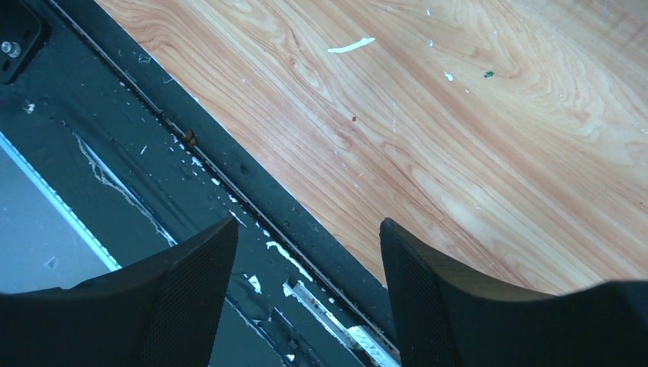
real distance the spot at pixel (298, 257) to the spot at pixel (516, 36)	215 millimeters.
distance camera to the spot at pixel (516, 36)	212 millimeters.
deeper of the spot at pixel (542, 262) and the spot at pixel (104, 193)	The spot at pixel (104, 193).
nearer of the spot at pixel (418, 38) and the spot at pixel (445, 279)	The spot at pixel (445, 279).
the spot at pixel (298, 257) camera distance	253 millimeters.
viewer distance to the spot at pixel (228, 36)	255 millimeters.
